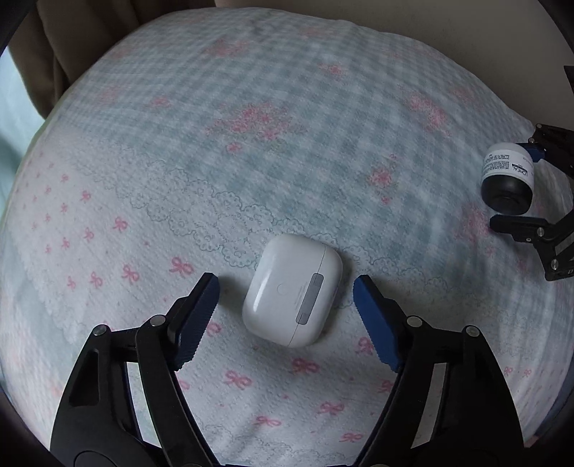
<question>From the camera, how far is the spot at pixel (387, 397) (cm)?</question>
<answer>9.8 cm</answer>
<question>Between the spot at pixel (126, 263) and the spot at pixel (152, 293), what's the distance (cm)?</question>
<answer>2.9 cm</answer>
<question>I need to know if the spot at pixel (415, 222) is closer than 6 cm to the camera.</question>
<answer>no</answer>
